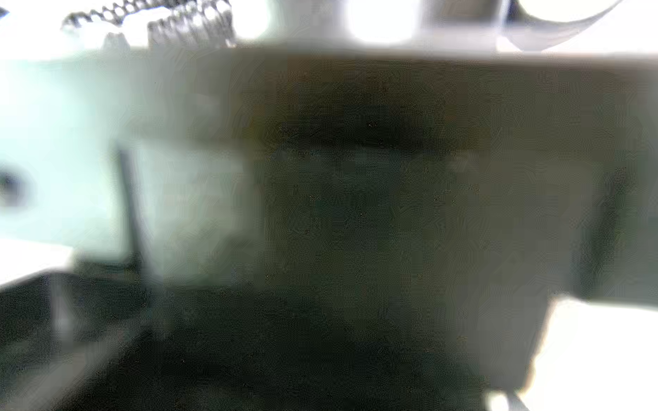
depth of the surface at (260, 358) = 4.8 centimeters
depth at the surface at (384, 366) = 4.8 centimeters
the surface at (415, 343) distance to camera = 4.7 centimeters
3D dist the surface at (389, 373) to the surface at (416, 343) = 0.8 centimeters
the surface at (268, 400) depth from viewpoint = 5.0 centimeters
